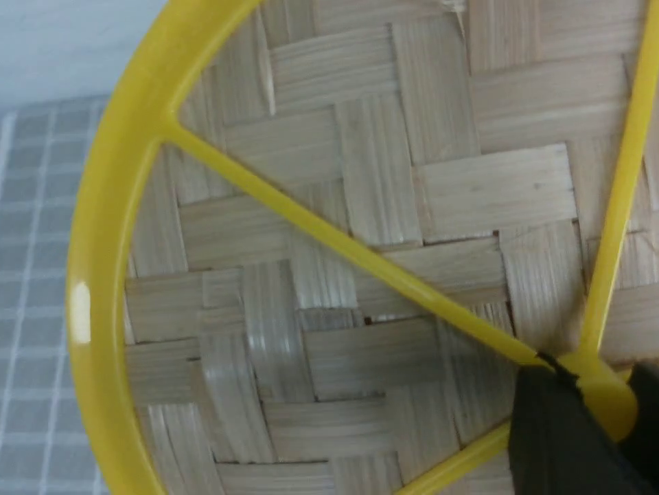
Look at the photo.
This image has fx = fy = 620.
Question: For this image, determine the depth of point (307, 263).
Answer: 12.7 cm

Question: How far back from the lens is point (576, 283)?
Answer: 12.0 cm

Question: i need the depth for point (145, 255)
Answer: 13.5 cm

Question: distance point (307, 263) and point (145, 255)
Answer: 3.6 cm

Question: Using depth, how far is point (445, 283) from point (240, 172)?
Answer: 4.8 cm

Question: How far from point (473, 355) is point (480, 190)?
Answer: 3.3 cm

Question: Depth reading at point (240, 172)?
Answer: 13.0 cm

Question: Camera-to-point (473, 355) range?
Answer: 12.2 cm

